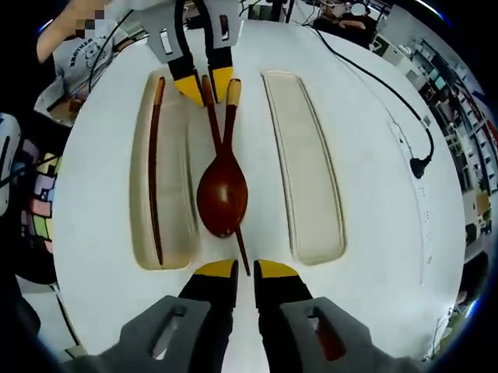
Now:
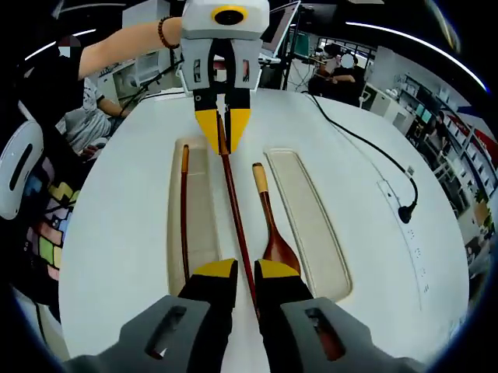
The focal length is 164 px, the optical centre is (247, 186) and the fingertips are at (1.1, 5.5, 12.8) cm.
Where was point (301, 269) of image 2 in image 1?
[285, 215]
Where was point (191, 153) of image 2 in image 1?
[166, 85]
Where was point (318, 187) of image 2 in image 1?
[319, 111]
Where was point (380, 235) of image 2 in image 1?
[388, 184]
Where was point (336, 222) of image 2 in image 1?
[337, 158]
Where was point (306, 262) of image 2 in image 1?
[291, 208]
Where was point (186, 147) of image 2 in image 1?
[162, 79]
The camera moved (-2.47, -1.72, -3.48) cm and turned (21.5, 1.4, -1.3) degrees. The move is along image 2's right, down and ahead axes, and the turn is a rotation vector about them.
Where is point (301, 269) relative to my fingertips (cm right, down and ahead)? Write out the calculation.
In image 1: (285, 215)
Lens distortion: too large to triangulate
Depth ~ 15.3 cm
Right of the camera ~ 5.8 cm
Down from the camera ~ 8.9 cm
Offset = (right, down, depth) - fingertips = (5.8, 8.9, 15.3) - (1.1, 5.5, 12.8) = (4.7, 3.4, 2.5) cm
If I closed now, would that point be between the fingertips? no
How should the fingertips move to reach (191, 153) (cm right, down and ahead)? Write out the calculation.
In image 1: (166, 85)
Lens distortion: too large to triangulate
Depth ~ 24.9 cm
Right of the camera ~ -9.0 cm
Down from the camera ~ -5.3 cm
Offset = (right, down, depth) - fingertips = (-9.0, -5.3, 24.9) - (1.1, 5.5, 12.8) = (-10.1, -10.8, 12.1) cm
If I closed now, would that point be between the fingertips? no
